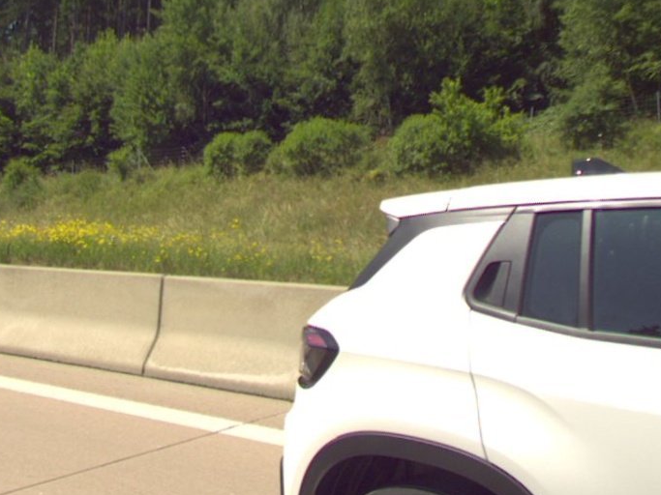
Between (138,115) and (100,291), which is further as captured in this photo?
(138,115)

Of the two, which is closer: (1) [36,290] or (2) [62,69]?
(1) [36,290]

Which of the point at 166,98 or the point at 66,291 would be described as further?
the point at 166,98

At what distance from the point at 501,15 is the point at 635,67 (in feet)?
31.7

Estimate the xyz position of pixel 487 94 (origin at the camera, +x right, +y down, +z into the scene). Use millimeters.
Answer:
(7187, -7017, 46013)

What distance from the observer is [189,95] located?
50.2 meters

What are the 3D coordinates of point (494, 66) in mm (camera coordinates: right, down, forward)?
(7626, -8411, 46677)

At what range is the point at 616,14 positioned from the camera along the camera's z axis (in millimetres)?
39415

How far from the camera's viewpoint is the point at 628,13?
38601 mm

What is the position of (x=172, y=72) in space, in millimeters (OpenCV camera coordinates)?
(-8423, -9090, 50339)

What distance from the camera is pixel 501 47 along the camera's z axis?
4667 centimetres

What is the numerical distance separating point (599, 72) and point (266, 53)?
2135 centimetres

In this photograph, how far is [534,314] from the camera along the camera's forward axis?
3.11 meters

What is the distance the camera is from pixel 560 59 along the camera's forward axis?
4703 cm

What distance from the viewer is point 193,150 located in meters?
52.8

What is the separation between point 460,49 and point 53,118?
26.0 m

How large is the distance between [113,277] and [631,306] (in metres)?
5.78

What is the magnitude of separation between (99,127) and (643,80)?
30.8 m

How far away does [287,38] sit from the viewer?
51.3m

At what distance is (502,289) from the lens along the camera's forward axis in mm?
3634

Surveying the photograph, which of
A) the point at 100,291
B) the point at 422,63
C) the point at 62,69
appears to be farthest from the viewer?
the point at 62,69

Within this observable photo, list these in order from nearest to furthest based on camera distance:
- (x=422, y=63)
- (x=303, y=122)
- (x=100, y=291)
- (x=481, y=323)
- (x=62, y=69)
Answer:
(x=481, y=323) < (x=100, y=291) < (x=422, y=63) < (x=303, y=122) < (x=62, y=69)

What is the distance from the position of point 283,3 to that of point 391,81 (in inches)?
427
